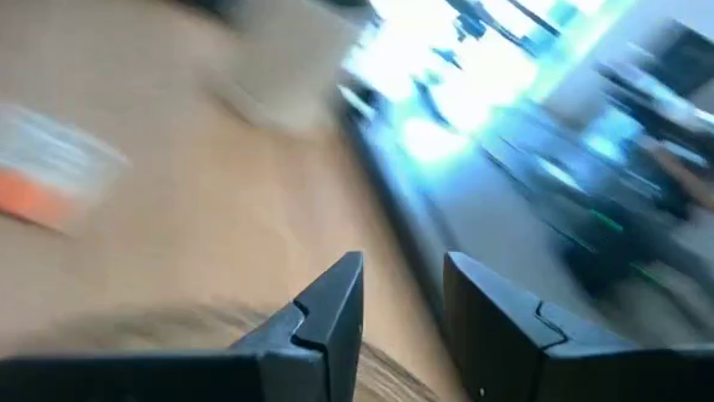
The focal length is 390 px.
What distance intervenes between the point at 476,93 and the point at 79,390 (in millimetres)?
3554

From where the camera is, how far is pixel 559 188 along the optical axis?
3048 mm

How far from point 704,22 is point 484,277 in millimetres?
3747

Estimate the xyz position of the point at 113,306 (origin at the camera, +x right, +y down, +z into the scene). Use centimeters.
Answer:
(-13.3, 5.8, 21.8)

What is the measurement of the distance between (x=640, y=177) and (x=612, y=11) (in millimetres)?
1378

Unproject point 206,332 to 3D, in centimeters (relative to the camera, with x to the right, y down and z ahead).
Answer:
(-8.7, 7.6, 23.0)

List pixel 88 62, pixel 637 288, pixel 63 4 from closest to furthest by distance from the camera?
pixel 88 62 → pixel 63 4 → pixel 637 288

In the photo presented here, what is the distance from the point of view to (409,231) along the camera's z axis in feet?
1.259

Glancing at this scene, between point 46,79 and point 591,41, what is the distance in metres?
3.724

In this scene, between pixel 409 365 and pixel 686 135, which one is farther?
pixel 686 135

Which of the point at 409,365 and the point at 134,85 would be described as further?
the point at 134,85

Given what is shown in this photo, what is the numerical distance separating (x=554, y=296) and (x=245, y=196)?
2.293 meters

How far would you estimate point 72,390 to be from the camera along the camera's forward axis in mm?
36

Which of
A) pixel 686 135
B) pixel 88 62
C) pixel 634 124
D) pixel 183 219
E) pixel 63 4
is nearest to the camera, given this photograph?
pixel 183 219

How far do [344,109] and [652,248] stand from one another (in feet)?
8.052

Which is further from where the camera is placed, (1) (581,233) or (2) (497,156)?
(2) (497,156)

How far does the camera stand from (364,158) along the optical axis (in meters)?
0.454

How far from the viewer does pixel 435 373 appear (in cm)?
29.9

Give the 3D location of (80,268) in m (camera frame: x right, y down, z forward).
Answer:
(-0.154, 0.037, 0.223)

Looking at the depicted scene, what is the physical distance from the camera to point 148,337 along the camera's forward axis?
0.213m

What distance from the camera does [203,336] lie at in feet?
0.747

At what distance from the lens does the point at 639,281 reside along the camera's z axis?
2.219m

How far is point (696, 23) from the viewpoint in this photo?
2.672 m
